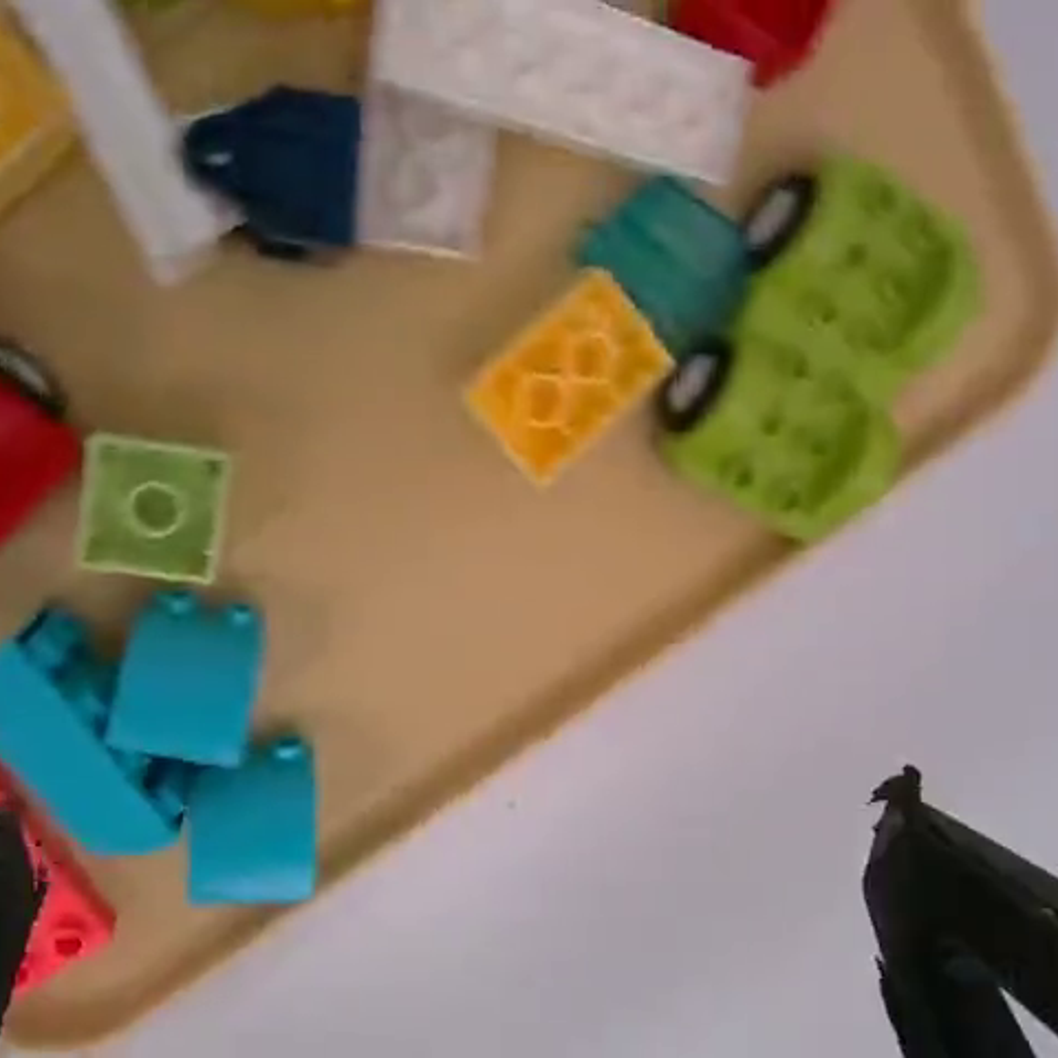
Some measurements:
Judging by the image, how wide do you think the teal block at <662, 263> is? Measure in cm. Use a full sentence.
Measured across, the teal block at <662, 263> comes to 4.1 centimetres.
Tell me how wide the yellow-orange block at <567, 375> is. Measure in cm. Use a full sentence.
Edge to edge, the yellow-orange block at <567, 375> spans 3.3 centimetres.
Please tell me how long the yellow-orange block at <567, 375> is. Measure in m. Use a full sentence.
The actual length of the yellow-orange block at <567, 375> is close to 0.049 metres.
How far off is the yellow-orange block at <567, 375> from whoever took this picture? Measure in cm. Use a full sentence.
The depth of the yellow-orange block at <567, 375> is 21.8 centimetres.
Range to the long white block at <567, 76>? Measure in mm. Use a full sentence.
In camera coordinates, the long white block at <567, 76> has a depth of 204 millimetres.
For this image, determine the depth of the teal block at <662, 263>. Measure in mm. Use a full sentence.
The teal block at <662, 263> lies at roughly 224 millimetres from the camera.
